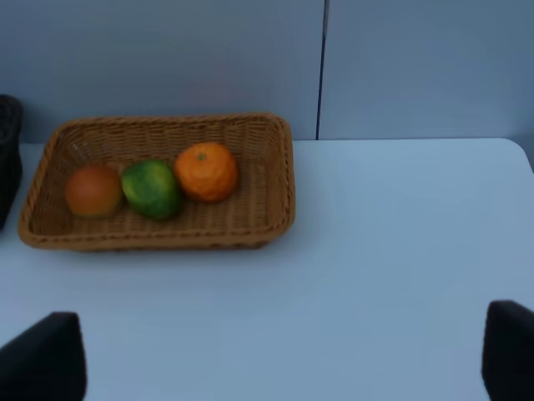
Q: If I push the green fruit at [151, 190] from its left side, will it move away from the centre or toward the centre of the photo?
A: toward the centre
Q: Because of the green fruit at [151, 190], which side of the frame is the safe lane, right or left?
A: right
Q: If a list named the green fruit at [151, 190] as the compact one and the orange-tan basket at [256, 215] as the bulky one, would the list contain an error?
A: no
